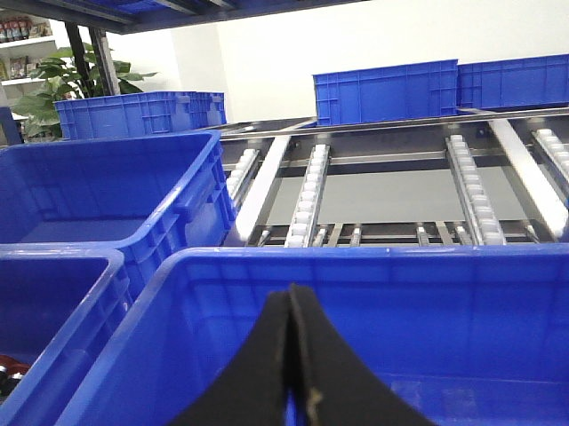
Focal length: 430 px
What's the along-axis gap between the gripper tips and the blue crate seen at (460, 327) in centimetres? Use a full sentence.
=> Measured along the approach axis, the fingertips are short of the blue crate seen at (460, 327) by 23.2 cm.
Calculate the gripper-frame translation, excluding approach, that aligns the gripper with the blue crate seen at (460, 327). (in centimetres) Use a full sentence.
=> The in-plane displacement between the gripper axis and the blue crate seen at (460, 327) amounts to 16.0 cm to the right and 17.4 cm down.
